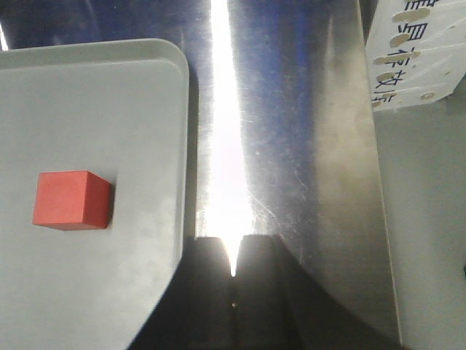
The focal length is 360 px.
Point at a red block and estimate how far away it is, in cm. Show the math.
Position in the image: (71, 198)
Edge pixels: (71, 171), (71, 230)
Size in pixels = 230 - 171 = 59 px
True size: about 4.2 cm
Depth = focal length * true size / size in pixels = 360 * 4.2 / 59 = 25.6 cm
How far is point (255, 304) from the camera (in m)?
0.089
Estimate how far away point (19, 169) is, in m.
0.294
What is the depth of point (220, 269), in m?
0.101
